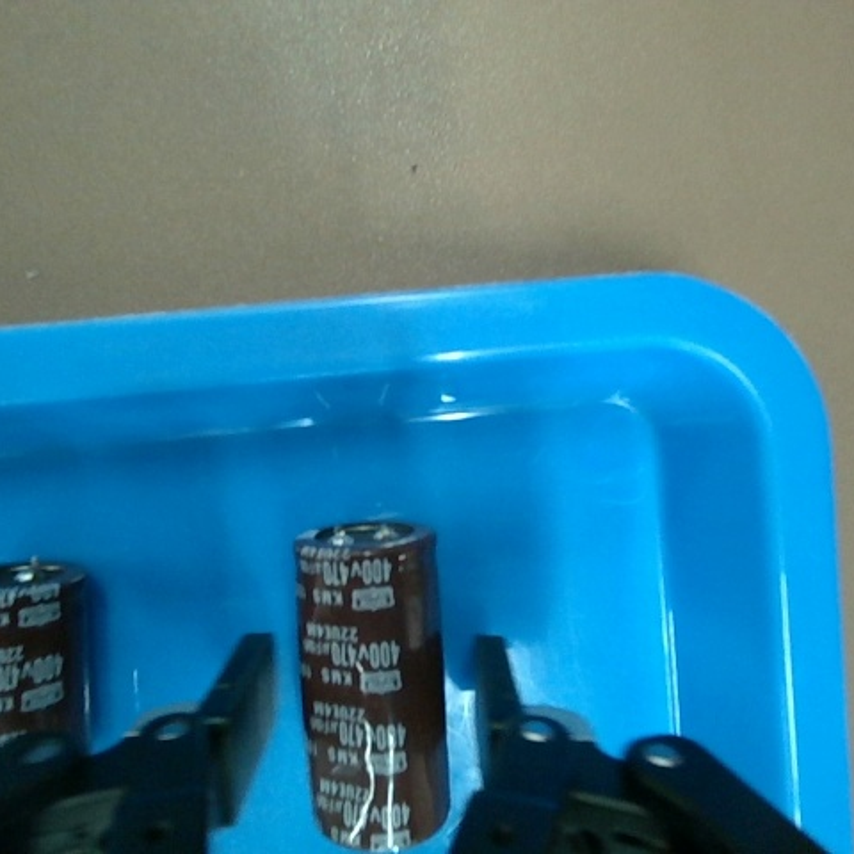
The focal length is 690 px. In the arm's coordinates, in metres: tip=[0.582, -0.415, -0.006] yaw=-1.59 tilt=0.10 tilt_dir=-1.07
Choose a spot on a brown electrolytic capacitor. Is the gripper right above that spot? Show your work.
Brown electrolytic capacitor: pixel (370, 676)
Going straight down, the gripper lands at: (371, 695)
Gap right in the image ≈ 0.000 m
Gap up in the image ≈ 0.017 m
Image right, in the arm's axes = (cos(yaw), sin(yaw)) = (cos(-1.59), sin(-1.59)) = (-0.019, -1.000)
Image up, in the arm's axes = (-sin(yaw), cos(yaw)) = (1.000, -0.019)
Move = gap right × image right + gap up × image up = 0.000 × (-0.019, -1.000) + 0.017 × (1.000, -0.019) = (0.017, 0.000) m
New position = tip + move = (0.582, -0.415) + (0.017, 0.000) = (0.599, -0.415) m
Length of the move = √(0.017² + 0.000²) = 0.017 m
Lined up (within 0.02 m)? 0.017 < 0.02, so yes
